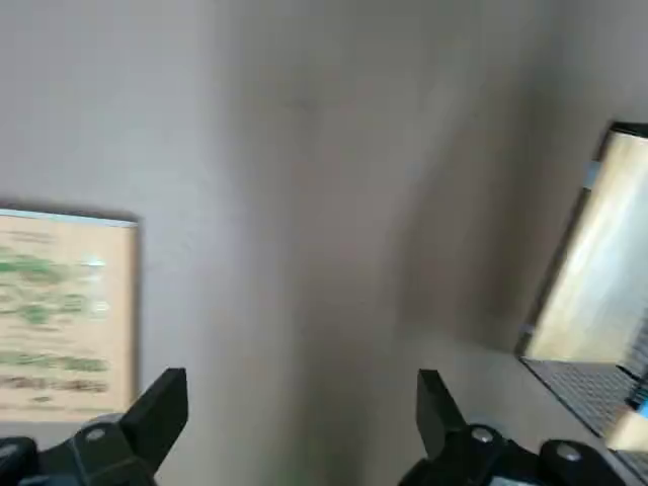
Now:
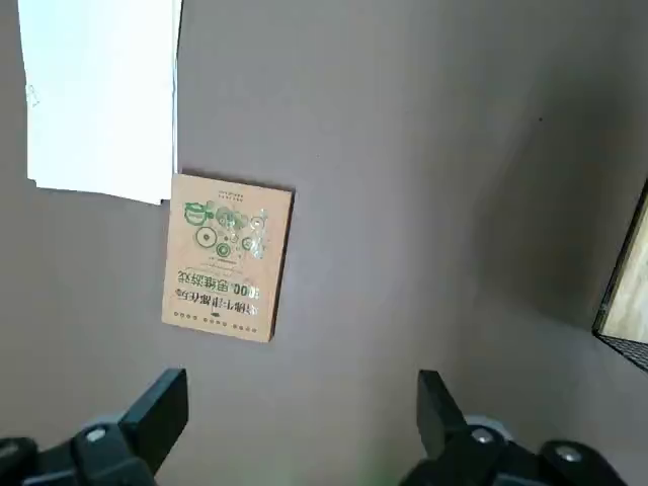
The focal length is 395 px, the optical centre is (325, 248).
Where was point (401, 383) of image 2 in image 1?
[310, 435]
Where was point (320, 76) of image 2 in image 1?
[157, 43]
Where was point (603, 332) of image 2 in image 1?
[527, 355]
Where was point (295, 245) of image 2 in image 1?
[151, 295]
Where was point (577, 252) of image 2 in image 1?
[506, 273]
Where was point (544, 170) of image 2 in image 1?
[474, 180]
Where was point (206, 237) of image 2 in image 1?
[3, 299]
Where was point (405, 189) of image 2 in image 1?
[301, 211]
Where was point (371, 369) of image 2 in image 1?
[272, 426]
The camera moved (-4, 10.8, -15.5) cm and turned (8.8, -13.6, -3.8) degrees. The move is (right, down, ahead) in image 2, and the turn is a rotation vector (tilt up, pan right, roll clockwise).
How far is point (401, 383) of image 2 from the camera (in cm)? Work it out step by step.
Match in image 1: (310, 435)
Lens distortion: small
Without the rotation = (310, 435) rotated by (-8.8, 13.6, 3.8) degrees = (392, 522)
Shift in y = 522 − 383 = 139 px
Pixels from centre = 522 − 248 = 274 px
Depth = (focal length × move down − pixels from centre × move ahead) / shift = (395 × 10.8 − 274 × (-15.5)) / 139 = (4266 − (-4247)) / 139 = 8513 / 139 = 61.2 cm
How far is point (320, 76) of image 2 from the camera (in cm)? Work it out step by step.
Match in image 1: (157, 43)
Lens distortion: small
Without the rotation = (157, 43) rotated by (-8.8, 13.6, 3.8) degrees = (276, 118)
Shift in x = 276 − 320 = -44 px
Pixels from centre = 276 − 325 = -49 px
Depth = (focal length × move right − pixels from centre × move ahead) / shift = (395 × (-4) − (-49) × (-15.5)) / (-44) = (-1580 − 759.5) / (-44) = -2339.5 / (-44) = 53.2 cm
